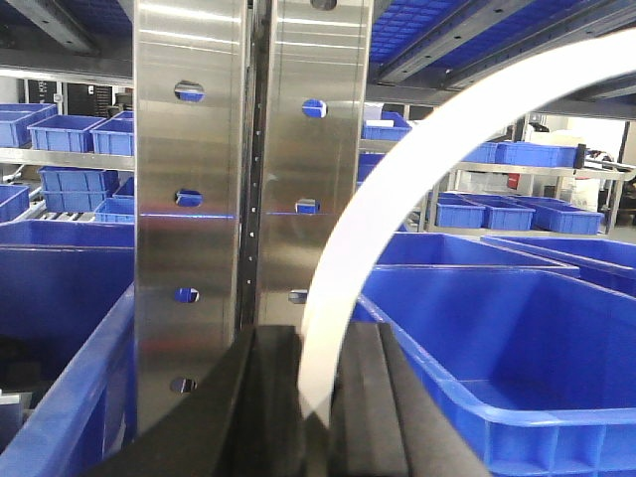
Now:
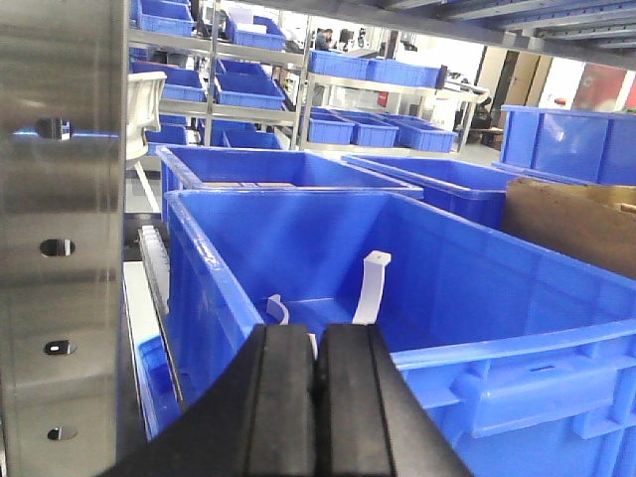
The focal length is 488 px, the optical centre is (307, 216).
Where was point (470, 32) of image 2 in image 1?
[612, 109]
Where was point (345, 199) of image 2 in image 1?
[496, 277]
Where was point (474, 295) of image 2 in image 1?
out of view
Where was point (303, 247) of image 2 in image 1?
[453, 325]
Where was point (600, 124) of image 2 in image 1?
out of view
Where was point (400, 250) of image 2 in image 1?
[560, 330]
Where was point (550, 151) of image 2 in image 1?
out of view
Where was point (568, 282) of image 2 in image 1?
out of view
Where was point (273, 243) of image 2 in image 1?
[423, 320]
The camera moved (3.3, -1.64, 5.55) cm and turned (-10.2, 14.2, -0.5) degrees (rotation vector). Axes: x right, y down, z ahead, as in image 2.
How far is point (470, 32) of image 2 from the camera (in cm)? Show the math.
Match in image 1: (612, 109)
Lens distortion: small
Corrected for the turn = (612, 109) rotated by (10.2, -14.2, 0.5) degrees = (476, 33)
Shift in x = 476 - 470 = 6 px, too small to triangulate
Estimated depth ≈ 103.8 cm
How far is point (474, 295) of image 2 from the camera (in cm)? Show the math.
Match in image 1: out of view, so can't triangulate
Estimated depth ≈ 52.8 cm
